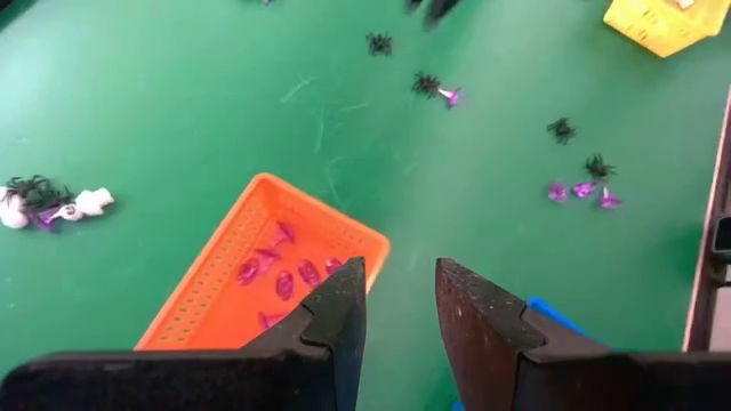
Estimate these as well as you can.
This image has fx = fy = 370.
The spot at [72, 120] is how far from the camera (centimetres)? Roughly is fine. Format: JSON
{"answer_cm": 32}
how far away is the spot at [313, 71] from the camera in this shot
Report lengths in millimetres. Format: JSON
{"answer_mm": 373}
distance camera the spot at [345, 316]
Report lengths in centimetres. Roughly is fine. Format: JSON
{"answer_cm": 7}
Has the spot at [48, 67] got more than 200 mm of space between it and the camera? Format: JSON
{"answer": true}
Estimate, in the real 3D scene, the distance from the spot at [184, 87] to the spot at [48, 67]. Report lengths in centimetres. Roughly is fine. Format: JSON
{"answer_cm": 12}
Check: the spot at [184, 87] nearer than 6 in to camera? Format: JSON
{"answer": false}
